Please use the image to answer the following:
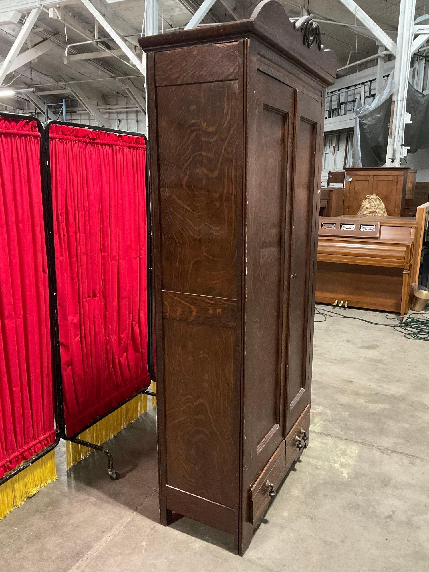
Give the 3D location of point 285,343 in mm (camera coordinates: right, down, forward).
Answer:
(333, 268, 2090)

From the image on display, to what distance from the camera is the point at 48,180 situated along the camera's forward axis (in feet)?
6.74

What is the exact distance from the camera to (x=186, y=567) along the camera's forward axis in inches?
69.3

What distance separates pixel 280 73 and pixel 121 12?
6896mm

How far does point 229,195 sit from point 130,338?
4.88 feet

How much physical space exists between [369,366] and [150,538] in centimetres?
259

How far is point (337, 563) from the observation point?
179cm

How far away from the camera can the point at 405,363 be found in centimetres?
393

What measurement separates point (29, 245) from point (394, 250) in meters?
4.27

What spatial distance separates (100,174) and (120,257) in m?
0.48

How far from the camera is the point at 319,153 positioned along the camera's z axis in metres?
2.24

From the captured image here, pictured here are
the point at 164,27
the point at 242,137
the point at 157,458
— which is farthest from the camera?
the point at 164,27

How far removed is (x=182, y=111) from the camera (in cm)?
156

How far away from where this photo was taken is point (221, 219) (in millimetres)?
1588

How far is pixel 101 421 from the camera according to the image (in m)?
2.59

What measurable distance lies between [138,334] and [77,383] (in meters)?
0.54

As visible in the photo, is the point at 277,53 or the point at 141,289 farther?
the point at 141,289

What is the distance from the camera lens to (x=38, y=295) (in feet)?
6.82

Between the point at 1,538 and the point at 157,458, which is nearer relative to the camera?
the point at 1,538

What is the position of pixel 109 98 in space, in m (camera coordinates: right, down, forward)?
(-3.08, -5.52, 13.10)

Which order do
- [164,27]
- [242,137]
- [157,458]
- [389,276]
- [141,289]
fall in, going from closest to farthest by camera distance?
[242,137] → [157,458] → [141,289] → [389,276] → [164,27]

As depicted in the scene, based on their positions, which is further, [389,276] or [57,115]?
[57,115]

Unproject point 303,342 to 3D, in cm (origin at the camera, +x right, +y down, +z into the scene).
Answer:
(48, 31, 241)
